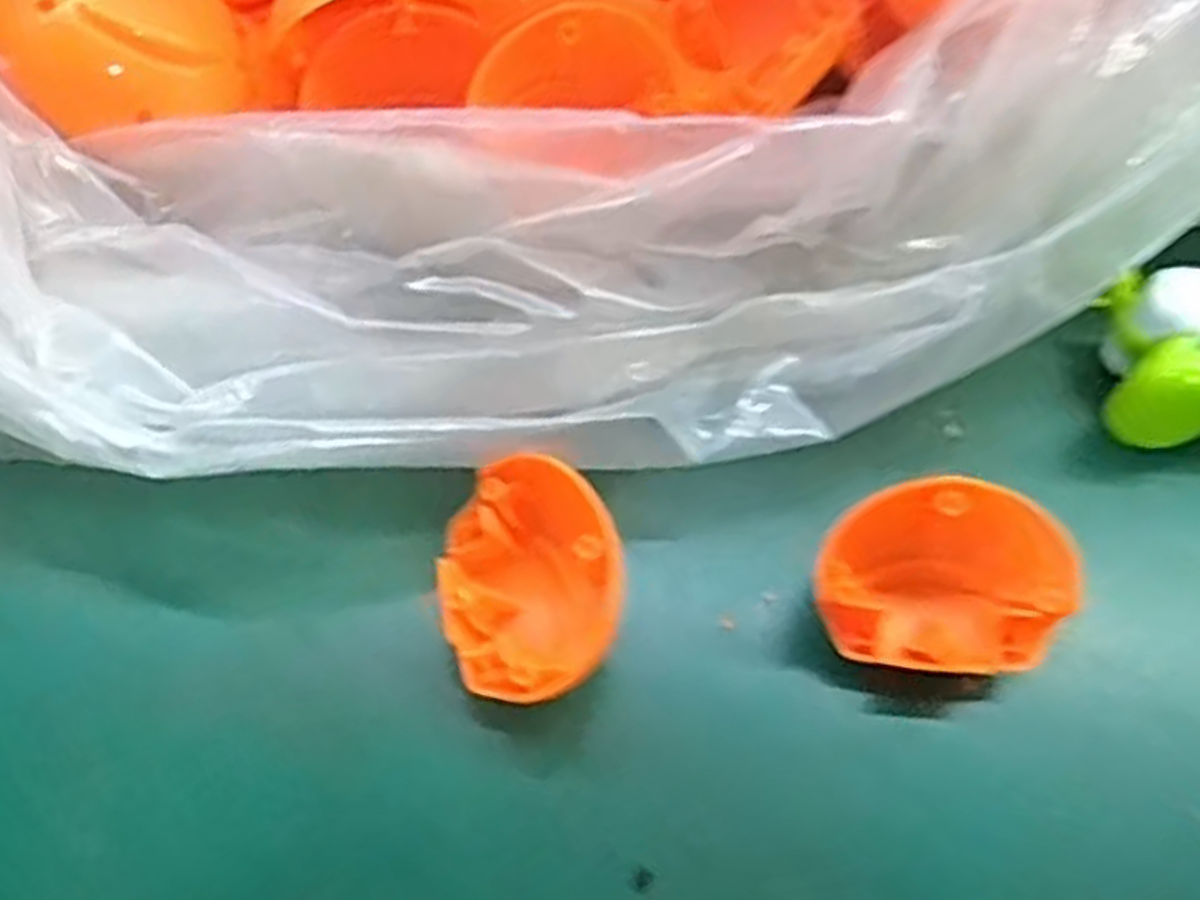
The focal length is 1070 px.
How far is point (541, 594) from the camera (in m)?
0.390
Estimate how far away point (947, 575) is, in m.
0.393
